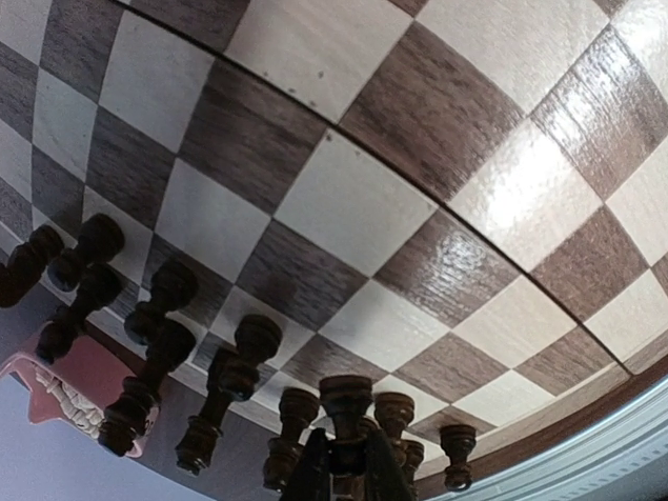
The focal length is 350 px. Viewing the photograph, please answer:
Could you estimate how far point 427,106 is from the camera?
6.7 centimetres

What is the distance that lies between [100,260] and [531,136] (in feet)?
0.420

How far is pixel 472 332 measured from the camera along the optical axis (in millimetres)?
99

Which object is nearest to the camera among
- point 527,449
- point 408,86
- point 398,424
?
point 408,86

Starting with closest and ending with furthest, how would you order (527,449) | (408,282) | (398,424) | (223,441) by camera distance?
(408,282), (398,424), (527,449), (223,441)

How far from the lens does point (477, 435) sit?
0.134m

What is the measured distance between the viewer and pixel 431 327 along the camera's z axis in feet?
0.331

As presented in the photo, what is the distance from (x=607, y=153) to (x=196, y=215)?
0.107m

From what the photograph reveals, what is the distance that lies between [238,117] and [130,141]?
3.5cm

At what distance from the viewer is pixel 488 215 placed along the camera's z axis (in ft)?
0.255

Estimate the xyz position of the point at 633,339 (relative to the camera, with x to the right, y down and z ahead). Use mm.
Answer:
(103, 30, 88)

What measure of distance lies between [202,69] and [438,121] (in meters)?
0.054

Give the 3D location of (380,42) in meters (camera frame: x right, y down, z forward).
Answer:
(0.009, -0.041, 0.062)

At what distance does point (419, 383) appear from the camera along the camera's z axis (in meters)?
0.118

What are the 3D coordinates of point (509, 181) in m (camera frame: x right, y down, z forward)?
(0.040, -0.016, 0.072)

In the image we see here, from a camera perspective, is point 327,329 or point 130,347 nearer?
point 327,329

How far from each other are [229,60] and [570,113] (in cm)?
7.5

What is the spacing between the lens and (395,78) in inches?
2.58

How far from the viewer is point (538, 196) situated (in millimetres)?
72

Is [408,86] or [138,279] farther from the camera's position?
[138,279]

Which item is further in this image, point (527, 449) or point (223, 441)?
point (223, 441)

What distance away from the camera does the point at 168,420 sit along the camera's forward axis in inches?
9.91

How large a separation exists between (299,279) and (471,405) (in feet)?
0.276
